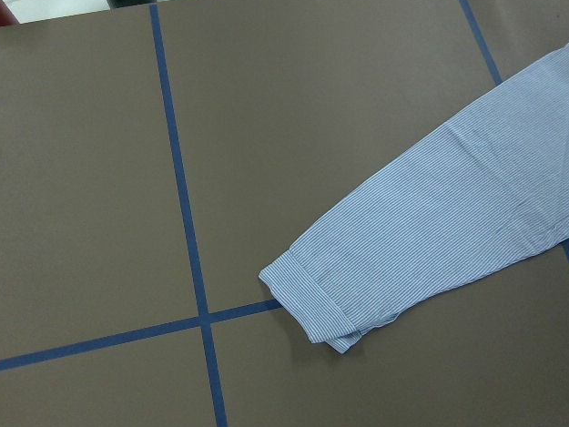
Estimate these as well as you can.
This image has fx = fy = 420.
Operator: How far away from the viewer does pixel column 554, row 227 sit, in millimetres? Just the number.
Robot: 470
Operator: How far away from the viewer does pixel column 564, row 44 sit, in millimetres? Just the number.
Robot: 548
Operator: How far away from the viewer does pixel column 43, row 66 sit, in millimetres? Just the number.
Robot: 503
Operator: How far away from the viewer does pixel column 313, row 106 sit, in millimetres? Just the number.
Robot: 503
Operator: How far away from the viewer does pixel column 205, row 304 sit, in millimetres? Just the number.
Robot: 430
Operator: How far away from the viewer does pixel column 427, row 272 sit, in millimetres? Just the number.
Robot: 448
